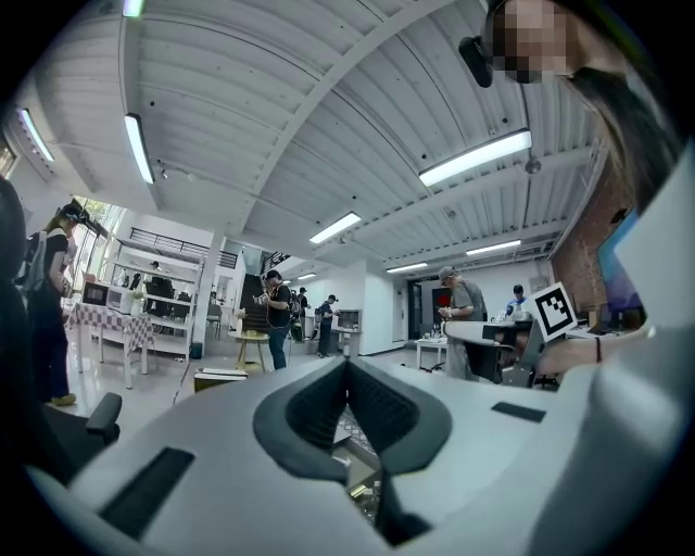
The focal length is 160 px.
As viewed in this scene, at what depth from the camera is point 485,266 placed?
4257 mm

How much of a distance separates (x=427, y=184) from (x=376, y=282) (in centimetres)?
347.6

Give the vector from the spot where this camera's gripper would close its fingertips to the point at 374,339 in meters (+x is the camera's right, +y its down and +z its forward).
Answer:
(0.809, 1.724, 4.342)

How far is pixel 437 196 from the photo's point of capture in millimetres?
2113

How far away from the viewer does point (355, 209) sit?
2.69 metres

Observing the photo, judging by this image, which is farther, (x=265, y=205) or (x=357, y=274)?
(x=357, y=274)

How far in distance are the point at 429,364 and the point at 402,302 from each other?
2555mm

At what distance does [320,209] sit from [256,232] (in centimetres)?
186.5

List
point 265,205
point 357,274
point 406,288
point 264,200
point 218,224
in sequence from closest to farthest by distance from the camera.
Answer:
point 264,200 < point 265,205 < point 218,224 < point 357,274 < point 406,288

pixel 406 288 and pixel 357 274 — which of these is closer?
pixel 357 274

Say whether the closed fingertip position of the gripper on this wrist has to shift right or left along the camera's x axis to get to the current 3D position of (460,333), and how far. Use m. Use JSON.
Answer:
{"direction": "right", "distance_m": 0.163}

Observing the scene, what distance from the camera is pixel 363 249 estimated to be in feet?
13.98

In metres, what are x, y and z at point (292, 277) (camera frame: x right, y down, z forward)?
(-1.965, 0.011, 5.921)

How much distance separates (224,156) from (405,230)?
11.054 feet

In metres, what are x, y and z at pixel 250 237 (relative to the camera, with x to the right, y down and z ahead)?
(-2.212, -0.931, 3.441)

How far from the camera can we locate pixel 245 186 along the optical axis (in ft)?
6.92

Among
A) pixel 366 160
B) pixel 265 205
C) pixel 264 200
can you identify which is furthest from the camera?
pixel 265 205

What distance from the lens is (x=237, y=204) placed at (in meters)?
2.53

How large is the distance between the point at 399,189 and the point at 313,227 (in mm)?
1882

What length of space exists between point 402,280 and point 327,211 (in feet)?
13.39

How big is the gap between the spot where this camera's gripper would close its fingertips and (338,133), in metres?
2.05

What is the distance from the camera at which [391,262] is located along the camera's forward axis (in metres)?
4.92

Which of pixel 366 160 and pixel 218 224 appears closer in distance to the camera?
pixel 366 160

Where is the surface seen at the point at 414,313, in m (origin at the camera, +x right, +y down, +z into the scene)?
(2.500, 1.317, 5.606)

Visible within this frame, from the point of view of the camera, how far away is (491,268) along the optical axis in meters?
4.13

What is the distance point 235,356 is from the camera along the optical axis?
2.86 metres

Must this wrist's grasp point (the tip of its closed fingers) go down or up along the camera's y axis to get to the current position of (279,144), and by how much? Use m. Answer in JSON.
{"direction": "up", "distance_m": 1.431}
